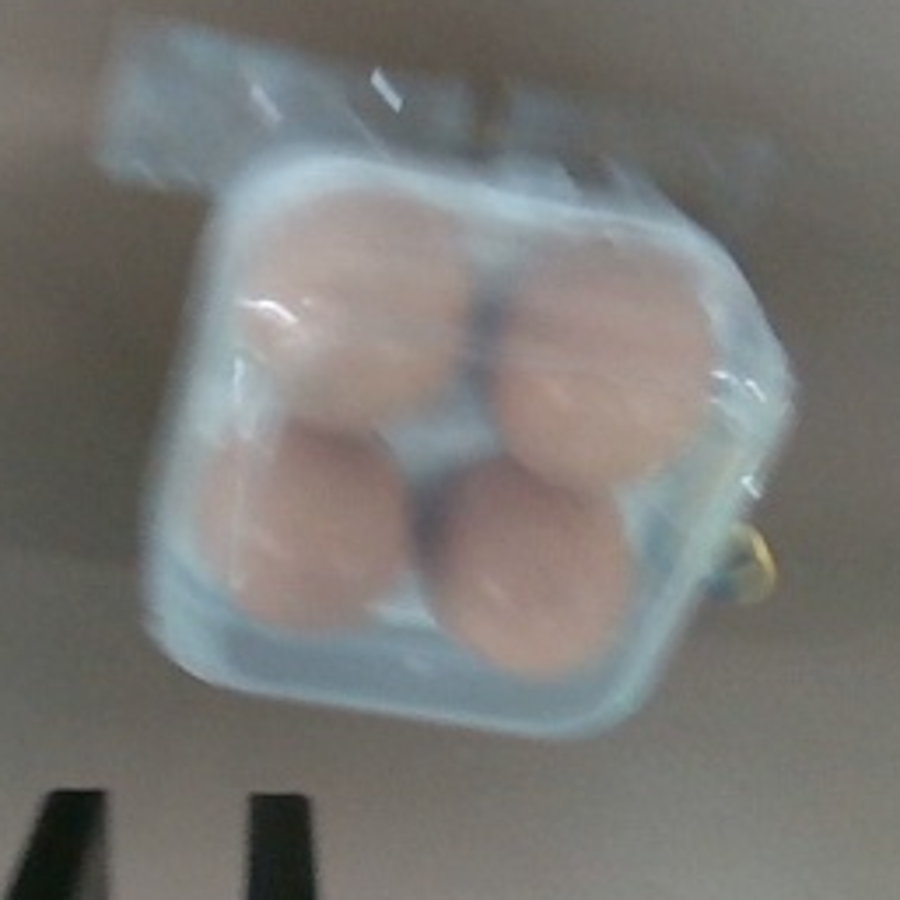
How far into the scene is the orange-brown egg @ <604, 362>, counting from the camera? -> It's 23.9 cm away.
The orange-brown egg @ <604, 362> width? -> 3.9 cm or so.
